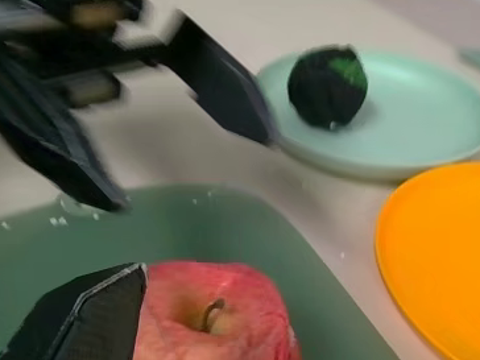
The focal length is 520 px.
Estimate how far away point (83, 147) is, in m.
0.166
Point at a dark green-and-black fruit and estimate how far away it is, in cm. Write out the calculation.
Position in the image: (327, 86)
Edges: (327, 46), (327, 129)
Span in the image = 129 - 46 = 83 px
Real span ≈ 6.1 cm
Depth = focal length * real span / span in the image = 520 * 6.1 / 83 = 38.2 cm
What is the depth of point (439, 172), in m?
0.358
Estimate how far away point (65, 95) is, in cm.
20.4
